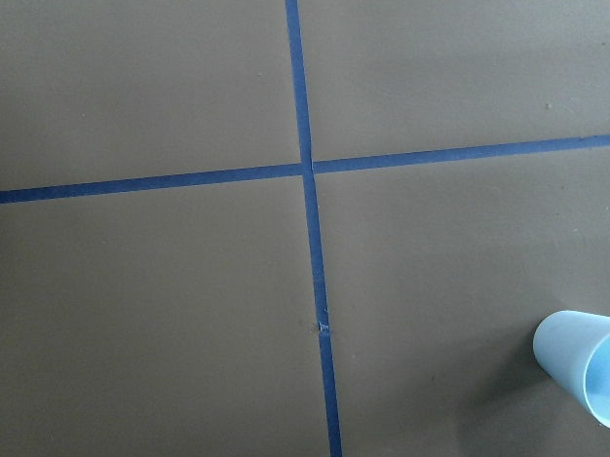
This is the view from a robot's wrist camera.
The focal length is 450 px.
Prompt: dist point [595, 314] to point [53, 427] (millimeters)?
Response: About 461 millimeters

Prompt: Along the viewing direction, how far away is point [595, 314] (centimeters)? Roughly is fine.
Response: About 39 centimeters

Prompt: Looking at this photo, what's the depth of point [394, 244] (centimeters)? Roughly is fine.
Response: About 38 centimeters

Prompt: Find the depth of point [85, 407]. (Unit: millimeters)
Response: About 363 millimeters

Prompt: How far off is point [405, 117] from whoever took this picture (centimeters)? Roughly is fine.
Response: About 37 centimeters

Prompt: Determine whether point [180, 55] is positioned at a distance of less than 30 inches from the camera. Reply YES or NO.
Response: YES

